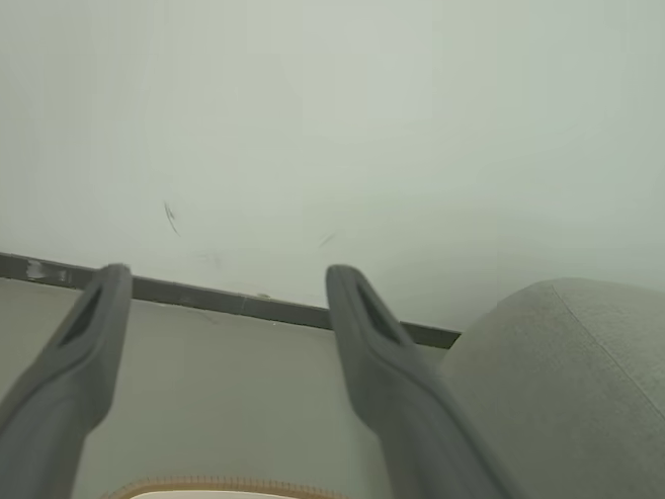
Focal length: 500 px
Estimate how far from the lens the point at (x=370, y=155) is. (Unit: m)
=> 0.792 m
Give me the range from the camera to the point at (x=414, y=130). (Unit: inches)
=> 30.9 in
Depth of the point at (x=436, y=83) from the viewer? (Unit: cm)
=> 74.7 cm
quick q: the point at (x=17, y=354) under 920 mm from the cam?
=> yes
